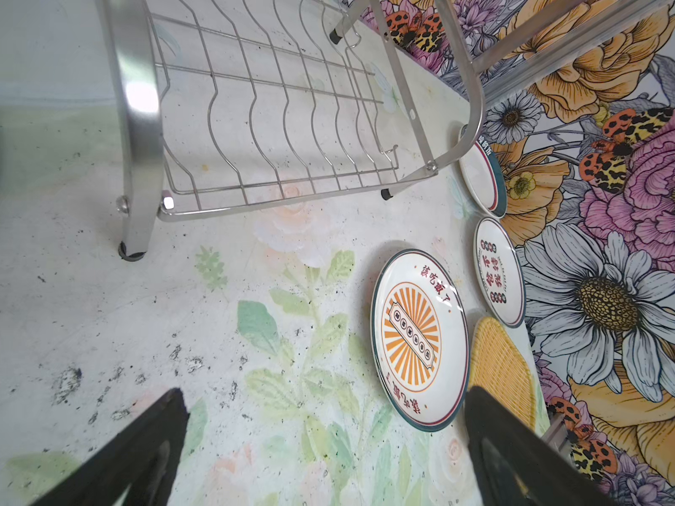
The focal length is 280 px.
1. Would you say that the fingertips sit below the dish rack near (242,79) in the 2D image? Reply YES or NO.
YES
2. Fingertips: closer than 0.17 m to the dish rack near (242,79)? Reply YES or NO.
NO
